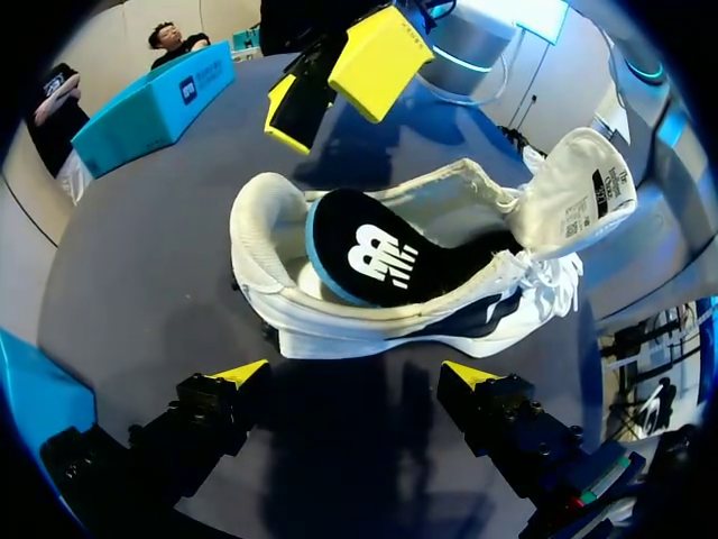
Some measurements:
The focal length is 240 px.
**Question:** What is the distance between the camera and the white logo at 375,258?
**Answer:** 11.5 centimetres

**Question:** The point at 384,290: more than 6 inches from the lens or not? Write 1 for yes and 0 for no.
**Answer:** 0

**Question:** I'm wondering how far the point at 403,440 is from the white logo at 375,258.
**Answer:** 13.8 centimetres

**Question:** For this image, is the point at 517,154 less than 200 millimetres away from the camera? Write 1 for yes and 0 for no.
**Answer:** 0

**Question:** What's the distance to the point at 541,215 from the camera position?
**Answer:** 10.5 centimetres

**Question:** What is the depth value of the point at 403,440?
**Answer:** 14.5 centimetres

